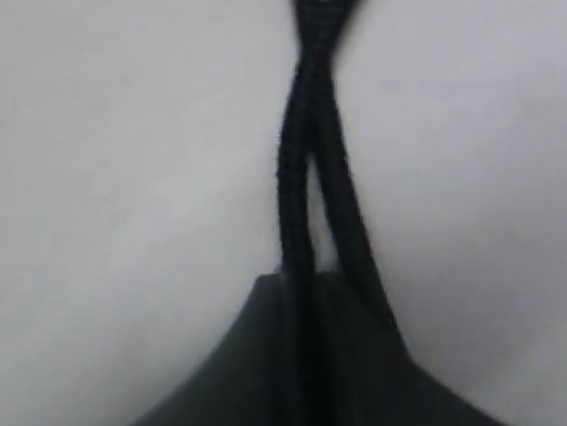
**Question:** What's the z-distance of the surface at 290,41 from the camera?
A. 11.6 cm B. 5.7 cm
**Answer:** A. 11.6 cm

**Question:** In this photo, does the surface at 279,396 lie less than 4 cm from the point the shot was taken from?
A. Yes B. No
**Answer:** B. No

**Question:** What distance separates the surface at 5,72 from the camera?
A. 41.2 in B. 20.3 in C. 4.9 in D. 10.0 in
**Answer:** C. 4.9 in

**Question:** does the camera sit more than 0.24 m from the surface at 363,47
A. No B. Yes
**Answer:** A. No

